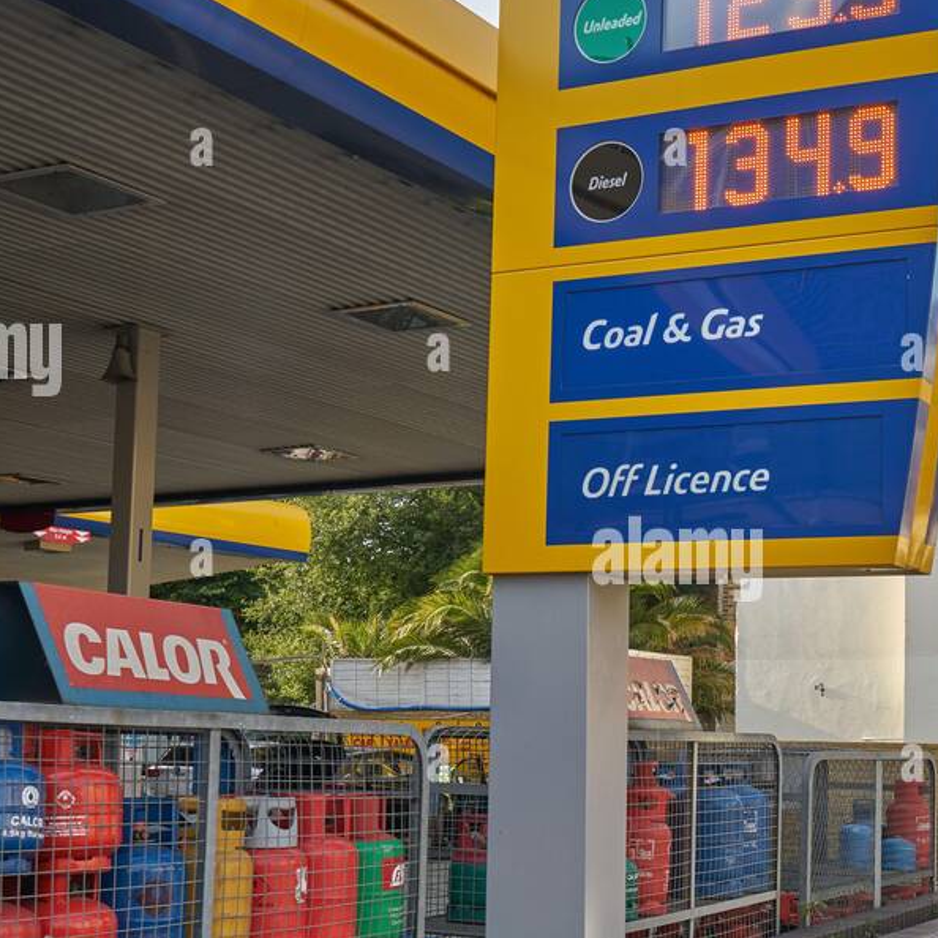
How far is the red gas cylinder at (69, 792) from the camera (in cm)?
437.5
